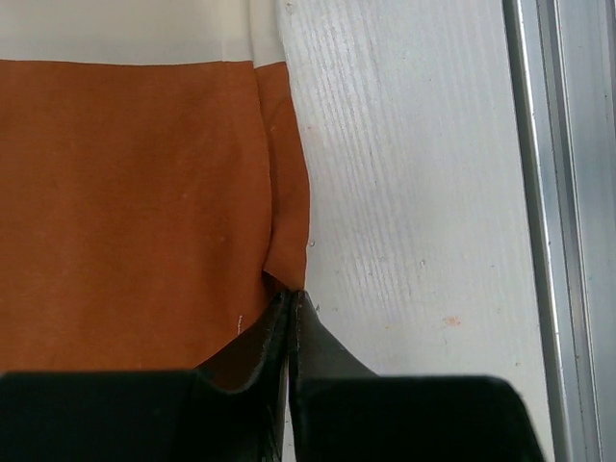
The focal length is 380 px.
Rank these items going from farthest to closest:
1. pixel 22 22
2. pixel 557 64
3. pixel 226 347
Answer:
pixel 557 64 > pixel 22 22 > pixel 226 347

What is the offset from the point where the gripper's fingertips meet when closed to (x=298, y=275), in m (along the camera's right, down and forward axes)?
(0.001, -0.006, 0.020)

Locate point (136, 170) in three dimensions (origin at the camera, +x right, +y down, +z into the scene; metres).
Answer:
(-0.075, -0.027, 0.157)

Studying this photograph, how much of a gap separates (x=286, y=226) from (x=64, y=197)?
9.3 cm

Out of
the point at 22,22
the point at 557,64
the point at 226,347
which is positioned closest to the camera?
the point at 226,347

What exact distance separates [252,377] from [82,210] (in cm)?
12.9

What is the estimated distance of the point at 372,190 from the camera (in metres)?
0.17

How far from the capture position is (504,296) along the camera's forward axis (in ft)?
0.63

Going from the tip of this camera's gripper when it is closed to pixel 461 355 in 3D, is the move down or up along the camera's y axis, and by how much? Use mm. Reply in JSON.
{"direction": "down", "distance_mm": 39}

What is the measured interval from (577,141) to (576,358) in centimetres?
11.4

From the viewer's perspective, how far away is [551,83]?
0.568 feet

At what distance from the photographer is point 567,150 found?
179 millimetres

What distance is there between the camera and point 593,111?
17.6 centimetres

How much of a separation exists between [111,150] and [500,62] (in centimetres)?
17.7

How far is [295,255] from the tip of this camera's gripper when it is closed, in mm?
23

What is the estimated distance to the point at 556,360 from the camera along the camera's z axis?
199mm

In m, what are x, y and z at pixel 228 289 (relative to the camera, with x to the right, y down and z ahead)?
(-0.039, 0.025, 0.169)

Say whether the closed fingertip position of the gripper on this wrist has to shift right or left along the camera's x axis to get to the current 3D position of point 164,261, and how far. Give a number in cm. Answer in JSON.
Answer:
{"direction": "left", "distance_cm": 5.8}

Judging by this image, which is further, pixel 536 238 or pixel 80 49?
pixel 536 238

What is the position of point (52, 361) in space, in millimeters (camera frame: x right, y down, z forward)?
(-117, 57, 165)

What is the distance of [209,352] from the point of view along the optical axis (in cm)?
17.5

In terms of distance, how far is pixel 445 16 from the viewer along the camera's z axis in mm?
166

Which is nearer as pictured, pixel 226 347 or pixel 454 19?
pixel 226 347

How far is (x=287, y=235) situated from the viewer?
0.17 m

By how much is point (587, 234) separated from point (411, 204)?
0.305ft

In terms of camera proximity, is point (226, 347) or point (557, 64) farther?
point (557, 64)

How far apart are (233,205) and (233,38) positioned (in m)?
0.07
